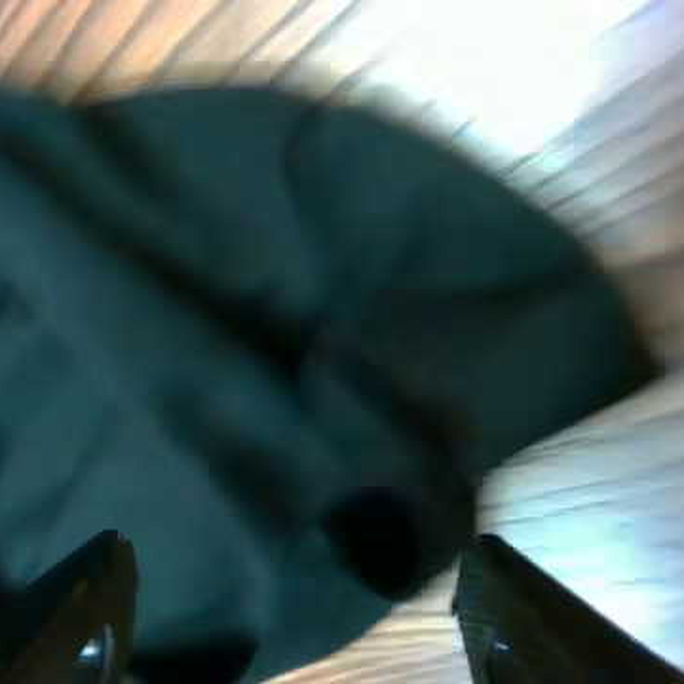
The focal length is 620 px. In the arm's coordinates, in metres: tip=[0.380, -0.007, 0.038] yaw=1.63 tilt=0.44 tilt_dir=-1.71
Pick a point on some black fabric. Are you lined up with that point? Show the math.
Black fabric: at (179, 316)
Going straight down, the gripper lands at: (386, 431)
Error right in the image ≈ -0.048 m
Error up in the image ≈ 0.022 m
Image right, in the arm's axes = (cos(yaw), sin(yaw)) = (cos(1.63), sin(1.63)) = (-0.059, 0.998)
Image up, in the arm's axes = (-sin(yaw), cos(yaw)) = (-0.998, -0.059)
Move = error right * image right + error up * image up = -0.048 * (-0.059, 0.998) + 0.022 * (-0.998, -0.059) = (-0.019, -0.049) m
Target = tip + move = (0.380, -0.007) + (-0.019, -0.049) = (0.361, -0.056) m
Length of the move = sqrt((-0.019)^2 + (-0.049)^2) = 0.053 m
Lined up (within 0.02 m)? 0.053 >= 0.02, so no
